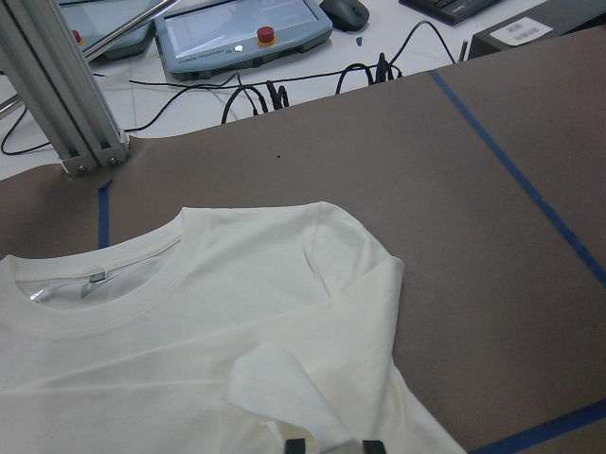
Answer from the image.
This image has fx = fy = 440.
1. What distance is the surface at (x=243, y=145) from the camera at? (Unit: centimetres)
49.1
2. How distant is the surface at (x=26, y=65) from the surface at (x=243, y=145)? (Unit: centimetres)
21.1
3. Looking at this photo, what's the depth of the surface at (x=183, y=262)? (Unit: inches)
15.6
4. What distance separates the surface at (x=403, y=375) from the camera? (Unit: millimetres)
319
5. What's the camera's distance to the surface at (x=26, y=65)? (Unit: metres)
0.376
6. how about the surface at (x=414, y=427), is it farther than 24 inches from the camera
no
